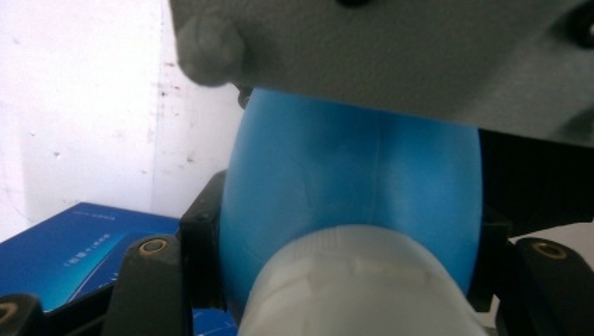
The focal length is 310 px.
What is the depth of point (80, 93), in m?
0.327
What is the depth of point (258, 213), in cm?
7.1
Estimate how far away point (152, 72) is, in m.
0.319
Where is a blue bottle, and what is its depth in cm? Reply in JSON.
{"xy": [336, 164], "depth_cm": 6.7}
